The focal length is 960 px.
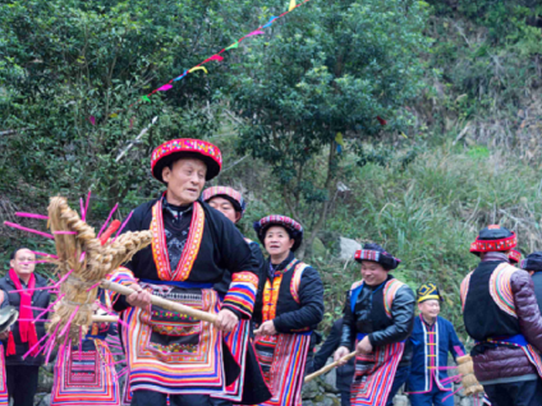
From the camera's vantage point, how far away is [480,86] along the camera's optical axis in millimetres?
20622

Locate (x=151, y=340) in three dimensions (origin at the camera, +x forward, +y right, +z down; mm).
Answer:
(4985, -608, 702)

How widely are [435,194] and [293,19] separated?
4.30 meters

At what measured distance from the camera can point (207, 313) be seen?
4.99m

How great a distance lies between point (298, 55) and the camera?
42.1ft

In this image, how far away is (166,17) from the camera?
13.3 m

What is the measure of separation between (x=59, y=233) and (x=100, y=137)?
7.47m

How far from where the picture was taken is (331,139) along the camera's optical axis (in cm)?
1338

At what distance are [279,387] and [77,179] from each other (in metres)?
5.91

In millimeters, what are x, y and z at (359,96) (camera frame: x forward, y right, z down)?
(12737, 1184, -1423)

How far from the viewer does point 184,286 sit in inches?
201

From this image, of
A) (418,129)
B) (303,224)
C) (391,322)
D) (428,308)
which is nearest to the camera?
(391,322)

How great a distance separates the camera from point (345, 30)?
43.1 ft

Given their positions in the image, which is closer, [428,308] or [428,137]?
[428,308]

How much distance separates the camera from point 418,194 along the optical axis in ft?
53.0

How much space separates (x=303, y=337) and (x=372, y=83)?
6.94m

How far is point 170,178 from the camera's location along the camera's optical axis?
5.30m

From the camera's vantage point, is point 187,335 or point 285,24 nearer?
point 187,335

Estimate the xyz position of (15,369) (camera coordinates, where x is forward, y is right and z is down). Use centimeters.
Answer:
(905, -233, 153)

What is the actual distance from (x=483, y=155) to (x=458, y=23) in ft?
16.4

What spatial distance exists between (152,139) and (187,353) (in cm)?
748

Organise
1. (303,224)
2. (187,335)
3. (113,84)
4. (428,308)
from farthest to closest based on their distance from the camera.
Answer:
(303,224), (113,84), (428,308), (187,335)

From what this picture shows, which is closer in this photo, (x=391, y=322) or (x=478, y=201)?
(x=391, y=322)
